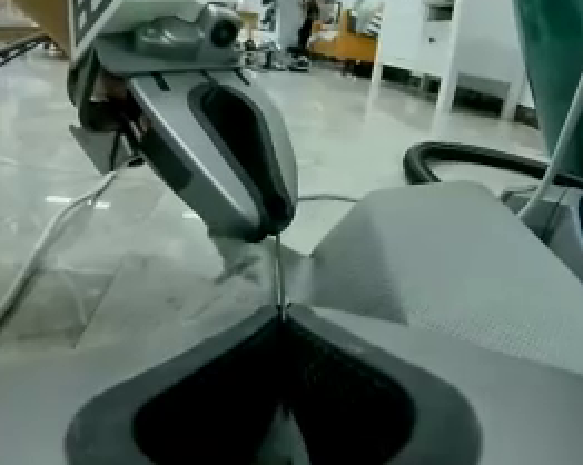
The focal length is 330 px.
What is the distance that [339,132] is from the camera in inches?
30.12

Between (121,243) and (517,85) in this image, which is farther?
(517,85)

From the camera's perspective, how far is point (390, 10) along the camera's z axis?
5.864 feet

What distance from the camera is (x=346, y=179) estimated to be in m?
0.51

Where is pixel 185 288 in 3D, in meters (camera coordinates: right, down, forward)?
(-0.083, 0.046, 0.266)

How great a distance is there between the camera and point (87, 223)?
31.4cm

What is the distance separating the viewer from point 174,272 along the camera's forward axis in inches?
11.05

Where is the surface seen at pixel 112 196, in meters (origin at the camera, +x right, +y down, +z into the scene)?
(-0.209, -0.034, 0.365)

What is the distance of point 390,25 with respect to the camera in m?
1.82

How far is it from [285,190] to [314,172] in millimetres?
346

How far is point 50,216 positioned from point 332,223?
30.6 cm

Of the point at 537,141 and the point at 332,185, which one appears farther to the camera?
the point at 537,141

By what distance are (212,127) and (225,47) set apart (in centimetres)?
6.6

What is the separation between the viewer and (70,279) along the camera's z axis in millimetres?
248

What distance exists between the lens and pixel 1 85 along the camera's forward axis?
2.606 ft

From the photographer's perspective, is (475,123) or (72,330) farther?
(475,123)

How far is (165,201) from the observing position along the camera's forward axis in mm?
377

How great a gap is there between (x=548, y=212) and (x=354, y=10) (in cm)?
262.7

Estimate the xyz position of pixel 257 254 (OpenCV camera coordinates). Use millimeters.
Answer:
(-32, 21, 314)

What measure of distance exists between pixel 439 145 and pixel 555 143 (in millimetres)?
337

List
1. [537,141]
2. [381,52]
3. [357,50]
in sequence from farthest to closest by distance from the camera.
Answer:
[357,50], [381,52], [537,141]

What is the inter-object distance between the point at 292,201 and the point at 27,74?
1.41m

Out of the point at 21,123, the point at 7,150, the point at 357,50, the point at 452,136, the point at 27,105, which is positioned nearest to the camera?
the point at 7,150
